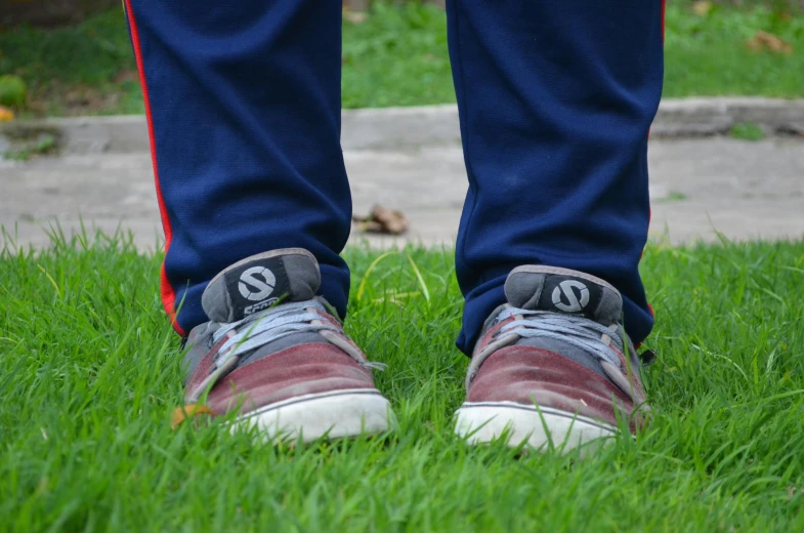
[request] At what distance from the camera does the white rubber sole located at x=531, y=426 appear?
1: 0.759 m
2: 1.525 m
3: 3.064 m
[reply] 1: 0.759 m
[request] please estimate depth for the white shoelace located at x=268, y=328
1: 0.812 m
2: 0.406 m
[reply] 1: 0.812 m
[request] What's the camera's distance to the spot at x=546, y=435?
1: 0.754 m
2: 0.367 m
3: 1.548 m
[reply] 1: 0.754 m
